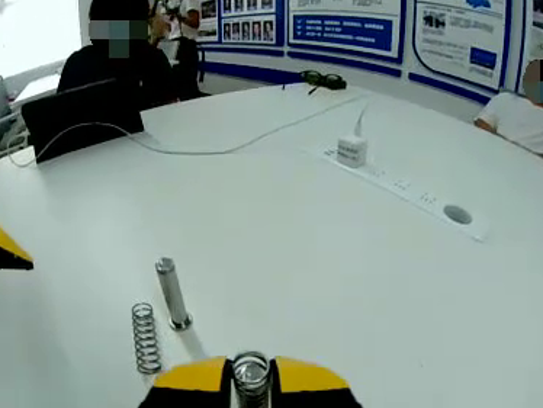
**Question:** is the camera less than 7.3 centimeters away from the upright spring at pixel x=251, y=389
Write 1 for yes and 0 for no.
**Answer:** 0

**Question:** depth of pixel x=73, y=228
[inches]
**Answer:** 11.2

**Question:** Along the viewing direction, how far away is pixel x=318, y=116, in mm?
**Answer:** 642

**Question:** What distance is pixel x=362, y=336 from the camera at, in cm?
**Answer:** 19.3

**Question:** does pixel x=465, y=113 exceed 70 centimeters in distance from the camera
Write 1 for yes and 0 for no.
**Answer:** 1

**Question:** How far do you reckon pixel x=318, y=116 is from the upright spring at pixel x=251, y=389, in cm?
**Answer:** 60.5

